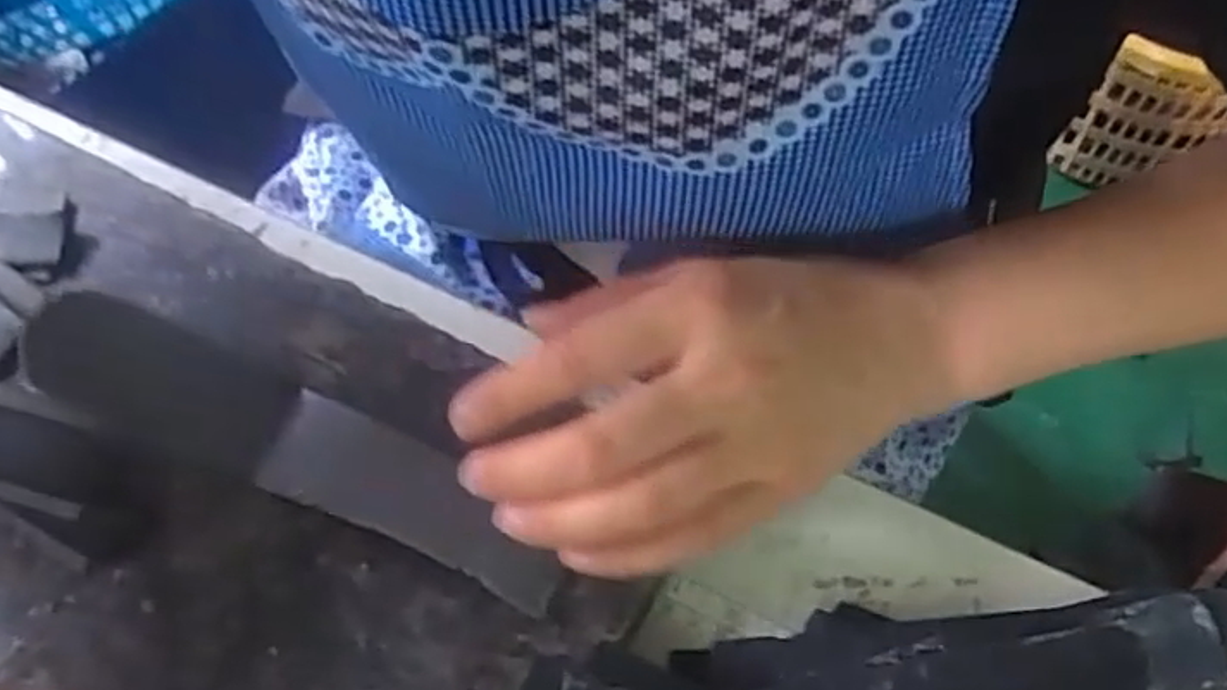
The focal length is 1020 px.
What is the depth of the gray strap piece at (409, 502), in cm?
32.7
